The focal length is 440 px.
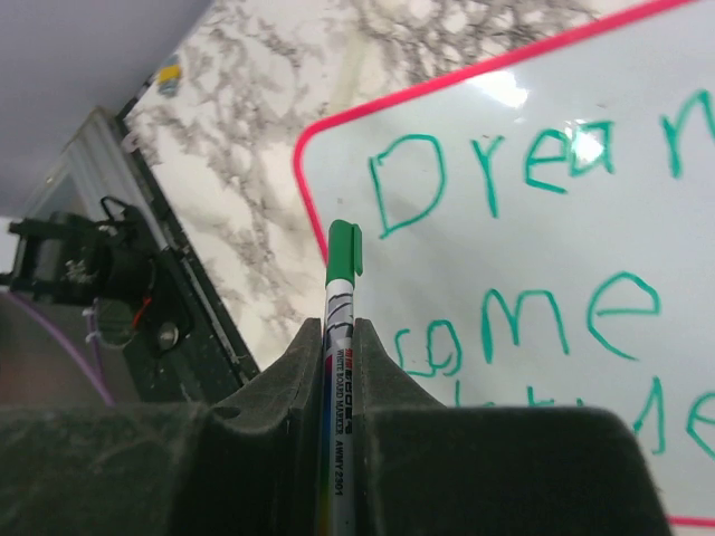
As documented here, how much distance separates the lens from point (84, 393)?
54.3 centimetres

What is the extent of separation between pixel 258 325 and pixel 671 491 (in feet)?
1.156

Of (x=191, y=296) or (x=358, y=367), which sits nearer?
(x=358, y=367)

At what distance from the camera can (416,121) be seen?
8.87 inches

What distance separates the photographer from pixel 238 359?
450 millimetres

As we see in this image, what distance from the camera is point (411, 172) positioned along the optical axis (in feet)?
0.773

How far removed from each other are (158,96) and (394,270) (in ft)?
1.604

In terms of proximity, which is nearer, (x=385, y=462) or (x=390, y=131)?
(x=385, y=462)

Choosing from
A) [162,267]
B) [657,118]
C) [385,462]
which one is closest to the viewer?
[385,462]

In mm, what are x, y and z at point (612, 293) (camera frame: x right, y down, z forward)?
(129, 12, 222)

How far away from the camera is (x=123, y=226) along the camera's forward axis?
548 millimetres

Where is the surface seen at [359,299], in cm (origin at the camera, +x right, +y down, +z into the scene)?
(-0.1, 1.9, 27.8)

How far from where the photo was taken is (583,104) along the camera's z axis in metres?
0.197

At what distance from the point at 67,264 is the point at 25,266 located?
0.032 m

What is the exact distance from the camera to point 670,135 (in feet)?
0.620

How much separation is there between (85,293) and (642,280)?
45.6 centimetres

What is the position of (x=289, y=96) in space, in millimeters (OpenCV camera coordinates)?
(-77, -190, 476)

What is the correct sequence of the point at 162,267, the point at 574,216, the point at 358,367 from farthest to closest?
the point at 162,267 → the point at 574,216 → the point at 358,367

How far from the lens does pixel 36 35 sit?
0.525m

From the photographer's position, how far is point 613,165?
0.201 m

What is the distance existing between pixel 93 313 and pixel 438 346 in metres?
0.491

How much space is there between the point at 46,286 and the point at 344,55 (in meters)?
0.364

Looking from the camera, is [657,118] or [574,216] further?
[574,216]
